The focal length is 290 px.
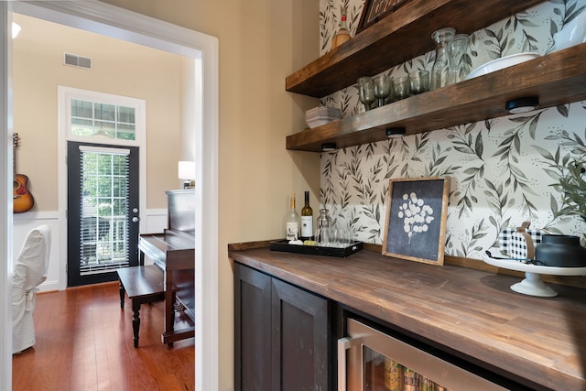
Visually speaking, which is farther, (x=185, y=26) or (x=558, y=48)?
(x=185, y=26)

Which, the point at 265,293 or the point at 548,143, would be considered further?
the point at 265,293

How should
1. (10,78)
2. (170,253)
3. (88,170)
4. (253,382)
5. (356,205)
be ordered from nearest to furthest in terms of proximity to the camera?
(10,78) → (253,382) → (356,205) → (170,253) → (88,170)

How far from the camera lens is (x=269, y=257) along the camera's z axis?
1479 millimetres

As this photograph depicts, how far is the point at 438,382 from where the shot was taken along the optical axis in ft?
2.48

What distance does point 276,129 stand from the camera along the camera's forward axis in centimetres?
184

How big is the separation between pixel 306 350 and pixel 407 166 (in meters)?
1.00

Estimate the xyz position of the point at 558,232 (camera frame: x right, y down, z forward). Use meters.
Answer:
(0.93, 0.13, 1.02)

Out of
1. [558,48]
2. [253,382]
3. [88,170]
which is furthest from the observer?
[88,170]

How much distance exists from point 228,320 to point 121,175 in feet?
12.0

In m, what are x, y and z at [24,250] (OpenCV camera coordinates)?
(-2.11, 0.43, 2.31)

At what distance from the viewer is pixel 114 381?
1959mm

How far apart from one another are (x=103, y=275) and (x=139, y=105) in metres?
2.58

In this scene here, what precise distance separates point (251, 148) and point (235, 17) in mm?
746

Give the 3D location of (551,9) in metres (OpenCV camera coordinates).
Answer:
(0.91, -0.65, 1.03)

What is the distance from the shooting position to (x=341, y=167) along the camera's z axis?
1.89 meters

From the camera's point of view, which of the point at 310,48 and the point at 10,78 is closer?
the point at 10,78

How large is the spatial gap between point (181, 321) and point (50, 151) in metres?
3.00

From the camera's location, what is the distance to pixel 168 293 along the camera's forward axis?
93.2 inches

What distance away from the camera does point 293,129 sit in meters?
1.92

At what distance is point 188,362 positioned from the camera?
7.30ft

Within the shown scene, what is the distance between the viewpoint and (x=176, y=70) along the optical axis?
192 inches

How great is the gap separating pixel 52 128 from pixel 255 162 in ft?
12.3
